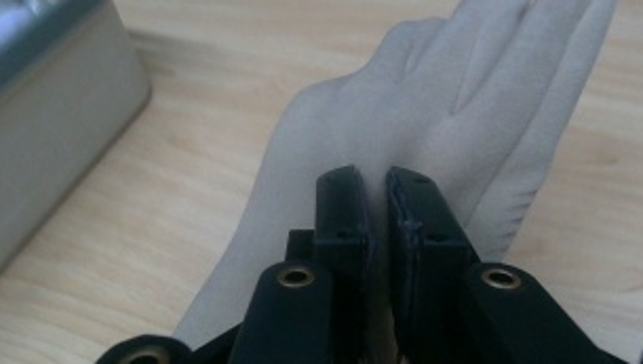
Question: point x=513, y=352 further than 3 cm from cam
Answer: Yes

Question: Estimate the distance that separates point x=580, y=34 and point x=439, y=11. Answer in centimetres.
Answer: Approx. 22.1 cm

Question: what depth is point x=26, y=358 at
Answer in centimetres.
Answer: Approx. 20.6 cm

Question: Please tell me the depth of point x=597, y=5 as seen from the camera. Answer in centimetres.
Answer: Approx. 11.6 cm

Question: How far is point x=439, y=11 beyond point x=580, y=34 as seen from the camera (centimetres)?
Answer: Approx. 20.5 cm

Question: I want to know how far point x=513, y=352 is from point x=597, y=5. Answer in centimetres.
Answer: Approx. 10.0 cm

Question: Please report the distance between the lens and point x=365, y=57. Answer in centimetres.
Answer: Approx. 30.3 cm

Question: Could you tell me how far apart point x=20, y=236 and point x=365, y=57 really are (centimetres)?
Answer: Approx. 22.6 cm

